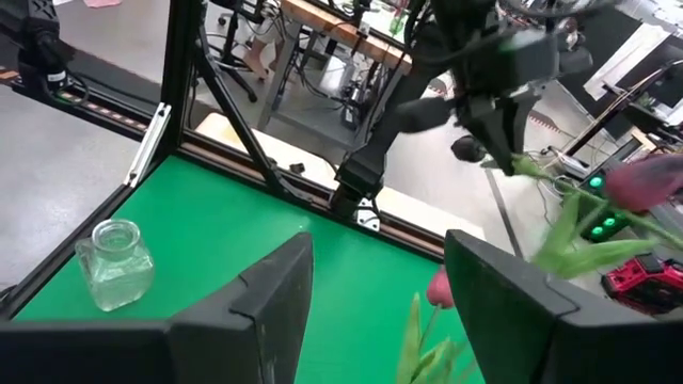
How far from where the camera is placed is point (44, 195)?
1397 millimetres

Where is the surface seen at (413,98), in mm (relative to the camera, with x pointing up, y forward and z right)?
(151, 581, 124)

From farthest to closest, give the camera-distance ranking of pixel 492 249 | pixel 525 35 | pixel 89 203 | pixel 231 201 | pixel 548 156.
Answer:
1. pixel 548 156
2. pixel 89 203
3. pixel 231 201
4. pixel 525 35
5. pixel 492 249

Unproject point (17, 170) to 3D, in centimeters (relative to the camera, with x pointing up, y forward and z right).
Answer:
(7.8, 142.7, -133.3)

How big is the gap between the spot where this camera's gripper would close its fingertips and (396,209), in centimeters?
72.0

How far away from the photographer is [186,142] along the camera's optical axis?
69.5 cm

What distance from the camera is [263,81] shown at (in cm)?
251.7

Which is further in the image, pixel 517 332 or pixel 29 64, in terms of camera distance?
pixel 29 64

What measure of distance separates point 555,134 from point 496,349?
17.232 feet

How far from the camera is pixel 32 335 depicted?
0.035 metres

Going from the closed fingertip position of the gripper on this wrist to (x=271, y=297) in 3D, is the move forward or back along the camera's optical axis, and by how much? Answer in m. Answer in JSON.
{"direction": "back", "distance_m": 0.043}

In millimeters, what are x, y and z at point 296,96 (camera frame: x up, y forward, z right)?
(633, 2373, -296)

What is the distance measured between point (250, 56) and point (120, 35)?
34.94 inches

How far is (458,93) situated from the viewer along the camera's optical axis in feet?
1.140

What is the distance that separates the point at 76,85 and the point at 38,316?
45.6 cm

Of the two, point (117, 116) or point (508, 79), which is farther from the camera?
point (117, 116)

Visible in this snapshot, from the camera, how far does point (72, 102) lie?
2.121 feet

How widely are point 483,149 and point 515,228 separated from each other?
2601 millimetres

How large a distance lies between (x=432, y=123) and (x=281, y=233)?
394mm

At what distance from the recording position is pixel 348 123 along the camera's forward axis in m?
2.340

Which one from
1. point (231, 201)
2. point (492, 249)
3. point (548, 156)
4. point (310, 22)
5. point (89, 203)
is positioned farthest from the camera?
point (548, 156)

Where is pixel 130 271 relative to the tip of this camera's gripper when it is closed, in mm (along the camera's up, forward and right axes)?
(-77, 290, -252)

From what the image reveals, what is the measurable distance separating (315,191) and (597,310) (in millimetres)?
689

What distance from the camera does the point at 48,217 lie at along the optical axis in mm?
1344

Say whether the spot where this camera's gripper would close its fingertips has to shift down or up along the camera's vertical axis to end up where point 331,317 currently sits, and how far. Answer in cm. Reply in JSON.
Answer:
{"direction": "down", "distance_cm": 19.1}

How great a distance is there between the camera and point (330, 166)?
838 millimetres

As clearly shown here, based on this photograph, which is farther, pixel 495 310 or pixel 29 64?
pixel 29 64
